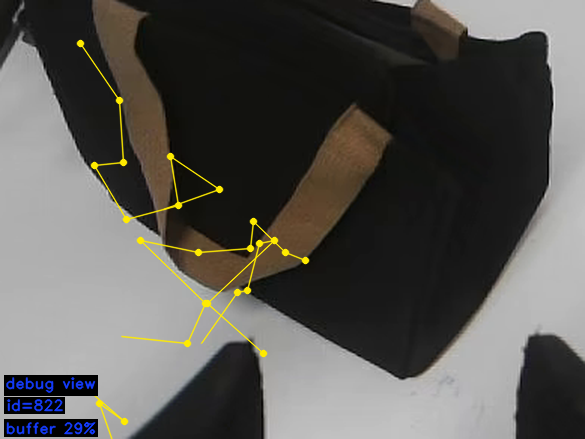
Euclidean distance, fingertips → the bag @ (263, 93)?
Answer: ~234 mm
